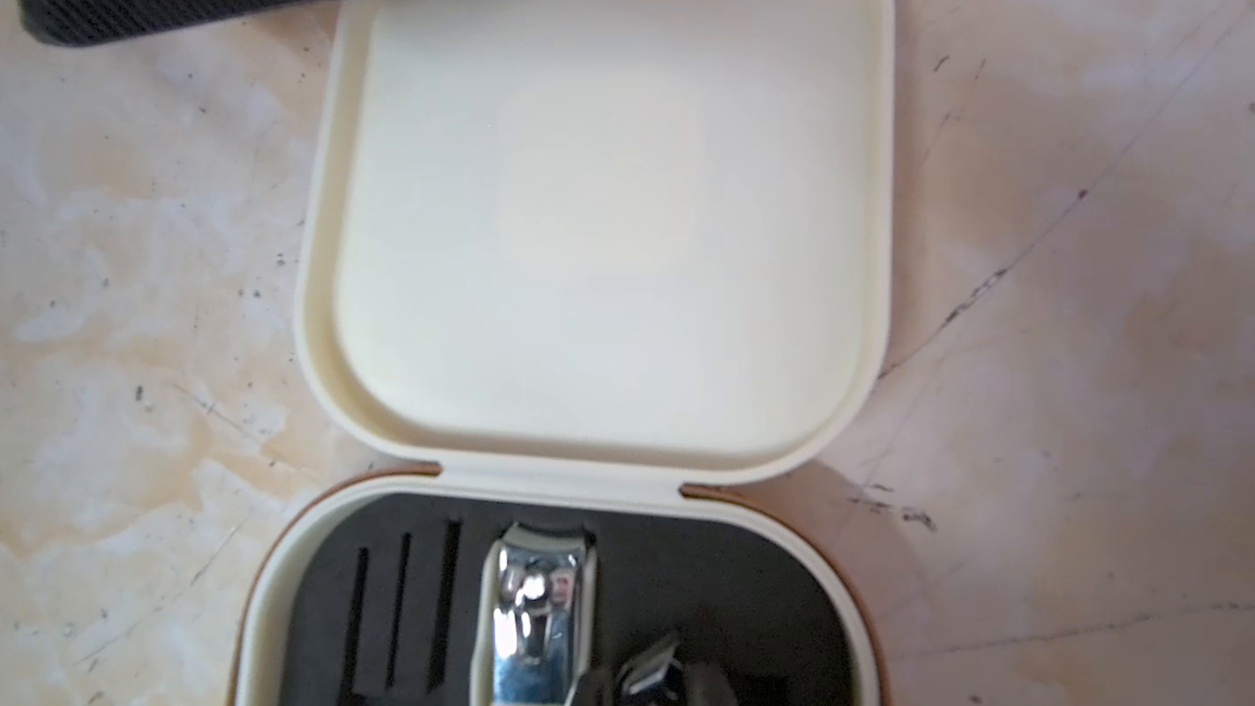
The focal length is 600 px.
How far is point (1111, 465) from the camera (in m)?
0.109
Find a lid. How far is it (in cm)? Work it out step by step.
Pixel: (600, 223)
Endpoints: (315, 172), (890, 187)
Size in pixels = √((890 − 315)² + (187 − 172)²) = 575 px
Physical size ≈ 11.6 cm
Distance = focal length × physical size ÷ size in pixels = 600 × 11.6 ÷ 575 = 12.1 cm
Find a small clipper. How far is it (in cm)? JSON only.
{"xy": [542, 568], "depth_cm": 10.0}
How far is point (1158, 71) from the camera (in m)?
0.117
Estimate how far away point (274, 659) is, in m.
0.108
